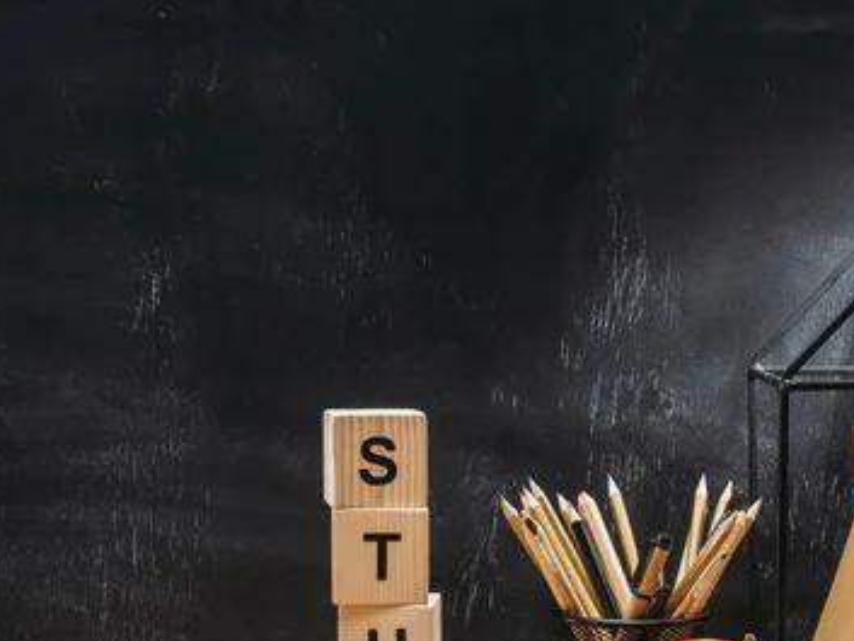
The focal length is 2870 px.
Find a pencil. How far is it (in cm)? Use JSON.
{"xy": [606, 555], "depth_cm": 144.3}
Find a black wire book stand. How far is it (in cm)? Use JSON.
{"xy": [811, 380], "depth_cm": 153.4}
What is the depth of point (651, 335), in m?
1.61
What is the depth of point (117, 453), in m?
1.61
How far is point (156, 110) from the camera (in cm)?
160.3
